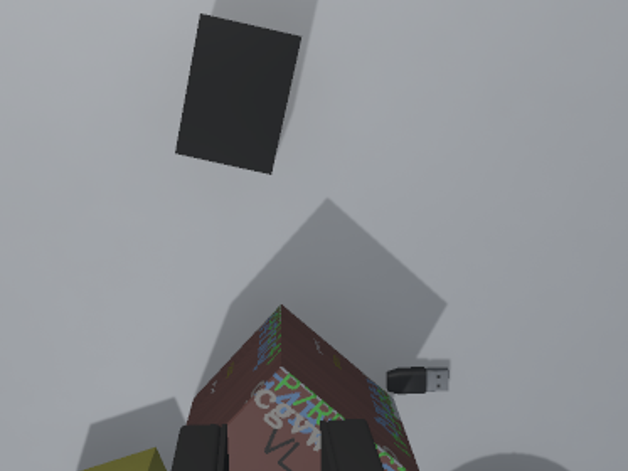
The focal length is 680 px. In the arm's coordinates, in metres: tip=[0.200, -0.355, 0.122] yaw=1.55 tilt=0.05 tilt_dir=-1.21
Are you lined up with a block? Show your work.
Block: at (236, 93)
Spot straight below the gripper: (278, 231)
Gap right in the picture: about -0.016 m
Gap up in the picture: about 0.070 m
Picture right, in the arm's axes = (cos(yaw), sin(yaw)) = (cos(1.55), sin(1.55)) = (0.021, 1.000)
Picture up, in the arm's axes = (-sin(yaw), cos(yaw)) = (-1.000, 0.021)
Move = gap right * picture right + gap up * picture up = -0.016 * (0.021, 1.000) + 0.070 * (-1.000, 0.021) = (-0.070, -0.015) m
New position = tip + move = (0.200, -0.355) + (-0.070, -0.015) = (0.130, -0.370) m
Length of the move = sqrt((-0.070)^2 + (-0.015)^2) = 0.072 m
Lined up (within 0.02 m)? 0.072 >= 0.02, so no
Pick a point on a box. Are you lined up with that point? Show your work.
Box: at (283, 438)
Spot straight below the gripper: (278, 231)
Gap right in the picture: about 0.000 m
Gap up in the picture: about -0.071 m
Picture right, in the arm's axes = (cos(yaw), sin(yaw)) = (cos(1.55), sin(1.55)) = (0.021, 1.000)
Picture up, in the arm's axes = (-sin(yaw), cos(yaw)) = (-1.000, 0.021)
Move = gap right * picture right + gap up * picture up = 0.000 * (0.021, 1.000) + (-0.071) * (-1.000, 0.021) = (0.071, -0.001) m
New position = tip + move = (0.200, -0.355) + (0.071, -0.001) = (0.271, -0.356) m
Length of the move = sqrt(0.071^2 + (-0.001)^2) = 0.071 m
Lined up (within 0.02 m)? 0.071 >= 0.02, so no
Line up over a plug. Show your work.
Plug: at (418, 381)
Spot straight below the gripper: (278, 231)
Gap right in the picture: about 0.072 m
Gap up in the picture: about -0.081 m
Picture right, in the arm's axes = (cos(yaw), sin(yaw)) = (cos(1.55), sin(1.55)) = (0.021, 1.000)
Picture up, in the arm's axes = (-sin(yaw), cos(yaw)) = (-1.000, 0.021)
Move = gap right * picture right + gap up * picture up = 0.072 * (0.021, 1.000) + (-0.081) * (-1.000, 0.021) = (0.083, 0.070) m
New position = tip + move = (0.200, -0.355) + (0.083, 0.070) = (0.283, -0.285) m
Length of the move = sqrt(0.083^2 + 0.070^2) = 0.109 m
Lined up before the move (within 0.02 m)? 0.109 >= 0.02, so no
